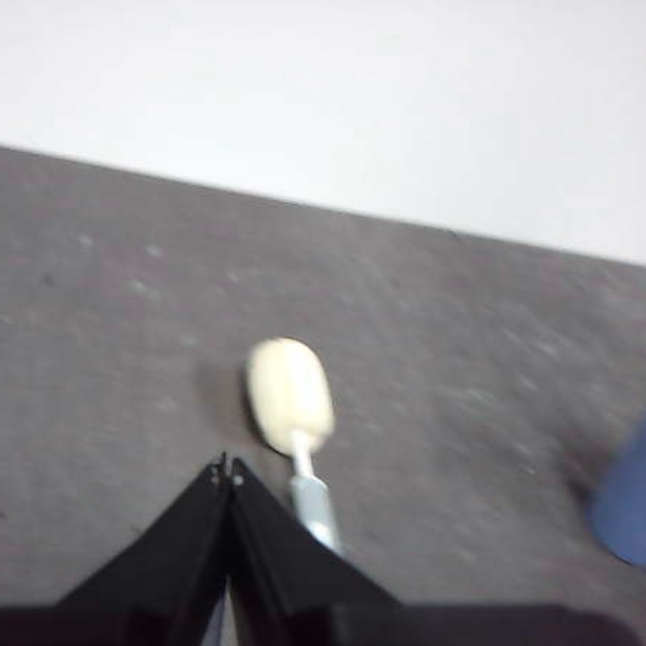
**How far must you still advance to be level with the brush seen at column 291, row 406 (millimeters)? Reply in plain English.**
Roughly 277 mm ahead of the tips.

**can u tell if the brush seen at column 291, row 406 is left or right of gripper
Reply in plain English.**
Pretty sure it's right.

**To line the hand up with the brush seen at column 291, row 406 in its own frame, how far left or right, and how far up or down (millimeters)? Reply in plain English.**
Go 41 mm to the right and 112 mm down.

